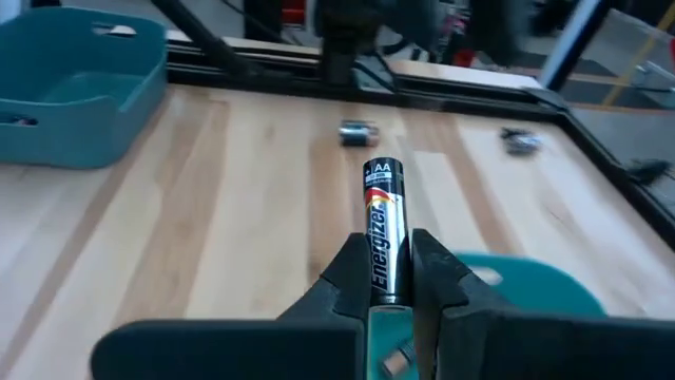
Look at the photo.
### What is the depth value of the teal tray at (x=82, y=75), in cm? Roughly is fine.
It's 44 centimeters away.

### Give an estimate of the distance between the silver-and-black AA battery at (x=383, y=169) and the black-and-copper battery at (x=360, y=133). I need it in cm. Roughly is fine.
Straight line: 31 centimeters.

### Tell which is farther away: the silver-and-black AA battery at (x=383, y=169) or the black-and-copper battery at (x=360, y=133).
The black-and-copper battery is farther.

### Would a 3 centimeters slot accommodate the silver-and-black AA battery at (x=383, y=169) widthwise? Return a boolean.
True

